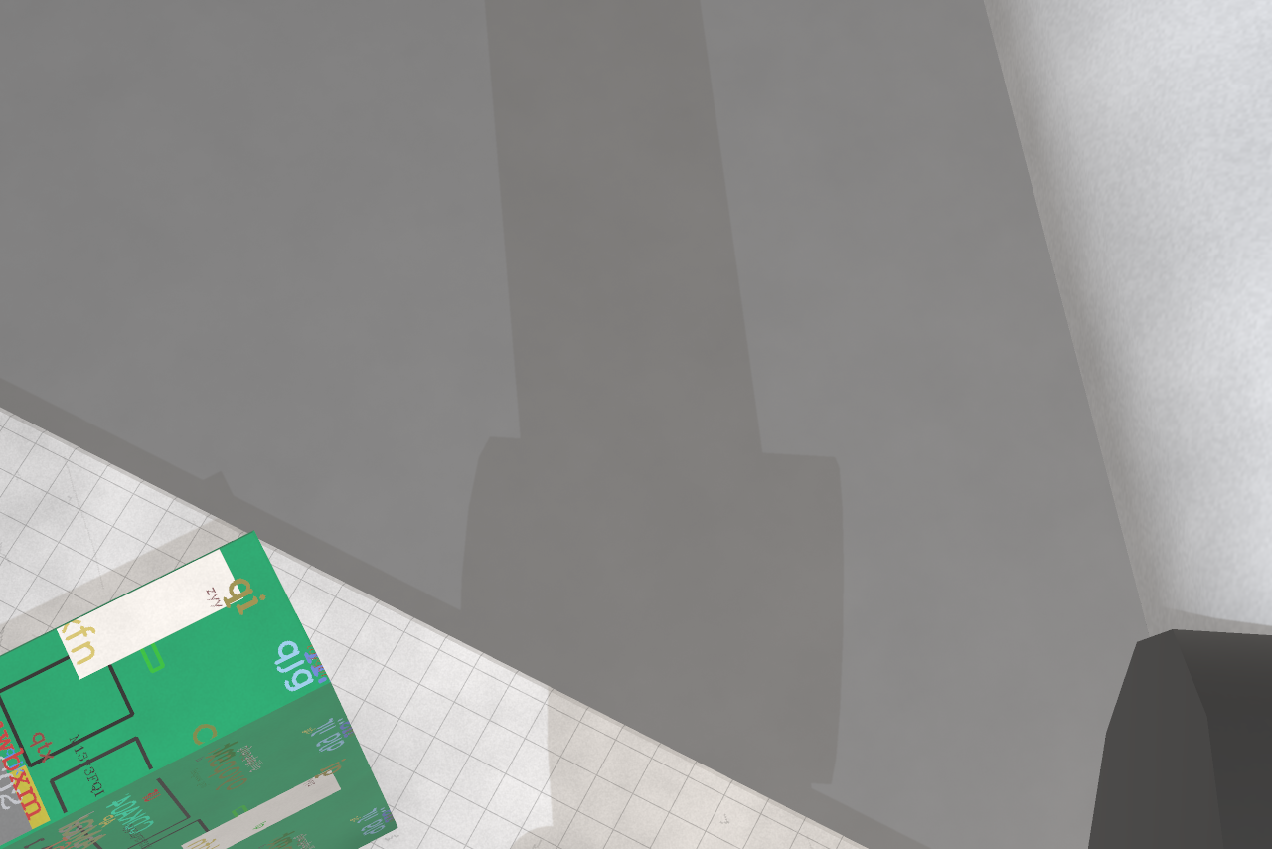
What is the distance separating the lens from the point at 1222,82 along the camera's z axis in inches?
12.19

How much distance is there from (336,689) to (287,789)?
12.9 centimetres

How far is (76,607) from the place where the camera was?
942 mm

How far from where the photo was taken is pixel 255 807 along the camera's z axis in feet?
2.63

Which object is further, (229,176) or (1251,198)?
(229,176)

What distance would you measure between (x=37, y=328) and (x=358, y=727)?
0.82m

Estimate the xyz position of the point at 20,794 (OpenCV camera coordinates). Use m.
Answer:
(-0.176, 0.106, 0.719)

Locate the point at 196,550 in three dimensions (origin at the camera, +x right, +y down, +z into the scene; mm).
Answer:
(-166, 48, 950)

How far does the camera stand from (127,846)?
770 millimetres

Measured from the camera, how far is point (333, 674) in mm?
931

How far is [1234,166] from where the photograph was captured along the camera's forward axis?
303 mm

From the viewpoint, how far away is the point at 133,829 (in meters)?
0.76

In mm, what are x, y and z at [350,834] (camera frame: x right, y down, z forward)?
(-101, 144, 884)

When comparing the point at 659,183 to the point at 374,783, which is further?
the point at 659,183

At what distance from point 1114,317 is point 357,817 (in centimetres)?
59.6

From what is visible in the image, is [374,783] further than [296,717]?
Yes

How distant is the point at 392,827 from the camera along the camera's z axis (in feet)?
2.96

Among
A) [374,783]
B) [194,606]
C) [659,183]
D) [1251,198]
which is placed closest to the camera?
[1251,198]

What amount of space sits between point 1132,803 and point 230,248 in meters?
1.46

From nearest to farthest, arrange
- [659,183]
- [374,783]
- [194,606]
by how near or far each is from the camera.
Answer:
[194,606] → [374,783] → [659,183]

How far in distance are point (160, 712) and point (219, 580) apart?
0.140 feet

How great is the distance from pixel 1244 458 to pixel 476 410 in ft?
4.50

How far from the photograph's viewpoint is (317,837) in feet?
2.84
